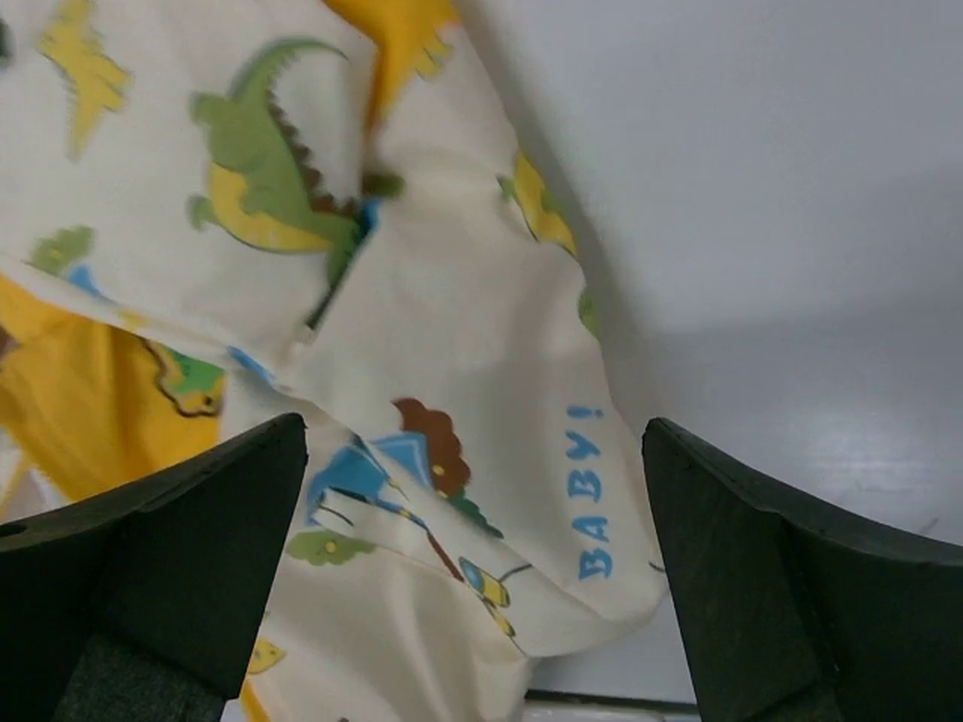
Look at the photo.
how far is the yellow cloth at <92, 406> in front of gripper along the direction its pointing
Measure in mm. Tell me briefly.
Approximately 60 mm.
Should you shift left or right to be lined up with the yellow cloth at <92, 406>? Answer in a sentence.
For the yellow cloth at <92, 406>, it's left.
